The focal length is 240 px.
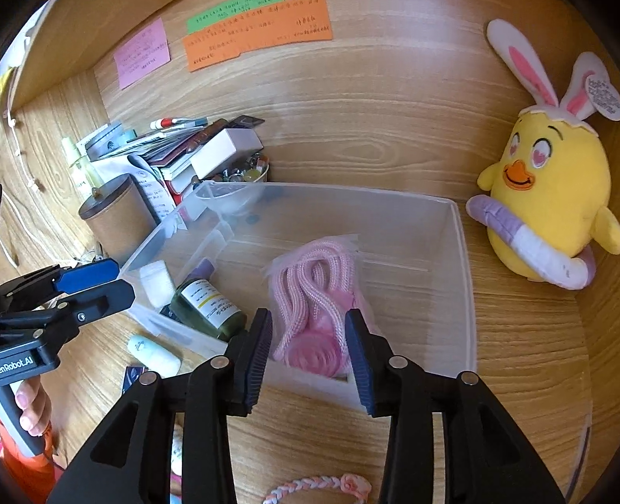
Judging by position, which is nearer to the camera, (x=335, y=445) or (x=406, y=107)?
(x=335, y=445)

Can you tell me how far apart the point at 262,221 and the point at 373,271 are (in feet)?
0.431

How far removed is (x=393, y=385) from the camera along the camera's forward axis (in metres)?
0.069

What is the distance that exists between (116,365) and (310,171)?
13.68 inches

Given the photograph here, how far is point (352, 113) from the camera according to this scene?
260 mm

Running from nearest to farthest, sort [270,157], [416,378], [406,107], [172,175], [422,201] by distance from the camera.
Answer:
[416,378] → [422,201] → [406,107] → [172,175] → [270,157]

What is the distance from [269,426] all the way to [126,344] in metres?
0.182

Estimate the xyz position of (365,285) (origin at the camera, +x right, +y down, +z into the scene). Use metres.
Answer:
(0.051, 0.030, 0.219)

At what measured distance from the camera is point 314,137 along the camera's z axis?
296mm

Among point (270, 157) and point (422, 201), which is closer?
point (422, 201)

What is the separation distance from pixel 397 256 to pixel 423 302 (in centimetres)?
5.7

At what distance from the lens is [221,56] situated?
0.759ft

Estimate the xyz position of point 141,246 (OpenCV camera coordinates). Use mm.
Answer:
(-151, -6, 182)

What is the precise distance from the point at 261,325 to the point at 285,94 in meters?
0.281

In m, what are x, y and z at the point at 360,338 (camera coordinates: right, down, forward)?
(0.021, 0.035, 0.093)

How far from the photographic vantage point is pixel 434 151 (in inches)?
10.25

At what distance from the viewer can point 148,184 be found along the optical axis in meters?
0.272

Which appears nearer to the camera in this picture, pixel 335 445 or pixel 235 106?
pixel 335 445

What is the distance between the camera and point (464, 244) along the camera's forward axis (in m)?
0.141

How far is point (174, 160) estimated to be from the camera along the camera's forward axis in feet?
0.878

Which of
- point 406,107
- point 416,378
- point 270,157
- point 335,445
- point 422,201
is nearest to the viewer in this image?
point 416,378

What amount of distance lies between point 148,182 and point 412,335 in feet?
1.156

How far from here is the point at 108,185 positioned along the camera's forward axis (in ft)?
0.794
